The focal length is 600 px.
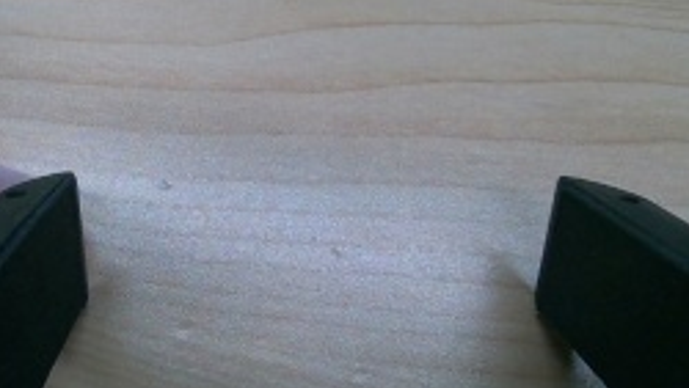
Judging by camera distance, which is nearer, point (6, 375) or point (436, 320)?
point (6, 375)

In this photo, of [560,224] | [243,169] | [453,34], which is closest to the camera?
[560,224]

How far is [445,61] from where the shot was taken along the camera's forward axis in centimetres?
12.6

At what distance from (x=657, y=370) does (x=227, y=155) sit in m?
0.07

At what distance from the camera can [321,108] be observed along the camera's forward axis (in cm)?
11.7

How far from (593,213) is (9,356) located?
73 mm

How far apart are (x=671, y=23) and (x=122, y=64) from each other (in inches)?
4.61

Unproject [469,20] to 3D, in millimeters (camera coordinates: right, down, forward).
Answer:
(26, -37, 133)

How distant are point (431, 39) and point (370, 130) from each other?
2.7cm

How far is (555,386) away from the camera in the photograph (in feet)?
0.33

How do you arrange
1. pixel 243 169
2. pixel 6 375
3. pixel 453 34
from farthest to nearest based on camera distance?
1. pixel 453 34
2. pixel 243 169
3. pixel 6 375

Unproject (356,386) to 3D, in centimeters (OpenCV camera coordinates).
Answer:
(0.2, 3.0, 9.5)

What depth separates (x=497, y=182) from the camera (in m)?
0.12

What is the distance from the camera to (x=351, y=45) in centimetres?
12.6

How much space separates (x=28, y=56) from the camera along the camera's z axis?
0.12 m

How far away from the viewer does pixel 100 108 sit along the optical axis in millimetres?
111

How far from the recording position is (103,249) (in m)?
0.10

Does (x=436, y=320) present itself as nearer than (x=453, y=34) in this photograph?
Yes

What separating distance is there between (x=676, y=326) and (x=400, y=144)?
5.7 cm

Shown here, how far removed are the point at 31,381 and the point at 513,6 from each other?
119 millimetres

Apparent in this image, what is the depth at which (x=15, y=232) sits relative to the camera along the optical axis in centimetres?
6.4

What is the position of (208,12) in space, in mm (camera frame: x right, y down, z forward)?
(-29, -39, 126)

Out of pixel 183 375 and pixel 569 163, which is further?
pixel 569 163
